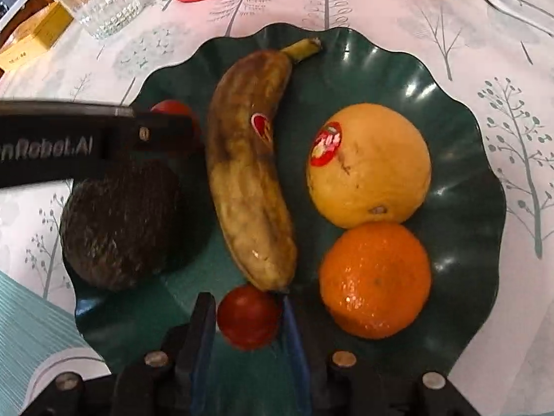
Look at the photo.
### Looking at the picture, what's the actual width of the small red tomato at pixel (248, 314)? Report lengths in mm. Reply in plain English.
The small red tomato at pixel (248, 314) is approximately 26 millimetres in width.

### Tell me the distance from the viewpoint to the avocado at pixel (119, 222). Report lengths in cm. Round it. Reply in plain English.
The camera is separated from the avocado at pixel (119, 222) by 12 centimetres.

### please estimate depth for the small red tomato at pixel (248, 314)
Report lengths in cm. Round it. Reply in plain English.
In this image, the depth of the small red tomato at pixel (248, 314) is roughly 11 centimetres.

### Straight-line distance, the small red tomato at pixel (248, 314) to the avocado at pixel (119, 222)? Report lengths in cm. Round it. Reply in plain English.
The small red tomato at pixel (248, 314) and the avocado at pixel (119, 222) sit about 7 centimetres from each other.

